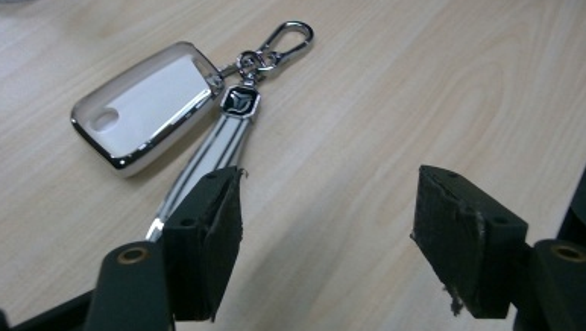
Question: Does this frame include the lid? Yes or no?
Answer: No

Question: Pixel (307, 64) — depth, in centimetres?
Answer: 18.1

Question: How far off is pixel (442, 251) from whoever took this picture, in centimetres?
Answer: 8.2

